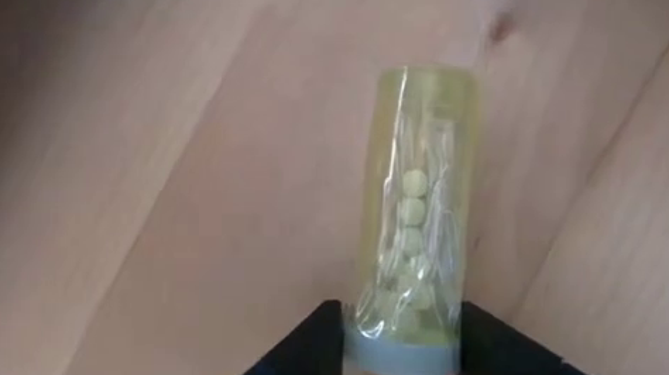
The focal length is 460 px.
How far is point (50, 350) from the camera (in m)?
0.13
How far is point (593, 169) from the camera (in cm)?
10.6
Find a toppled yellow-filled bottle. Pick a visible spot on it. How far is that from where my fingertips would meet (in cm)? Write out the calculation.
Where the fingertips would meet: pixel (401, 316), depth ≈ 10.9 cm
Toppled yellow-filled bottle: pixel (402, 320), depth ≈ 9.0 cm
Ahead = object depth - fingertip depth = 9.0 - 10.9 = -1.9 cm
Right of the fingertips ≈ -0.1 cm
Down from the fingertips ≈ -0.2 cm
Straight-line distance = √(ahead² + right² + down²) = √((-1.9)² + (-0.1)² + (-0.2)²) = 1.9 cm
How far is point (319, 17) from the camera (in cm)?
11.4
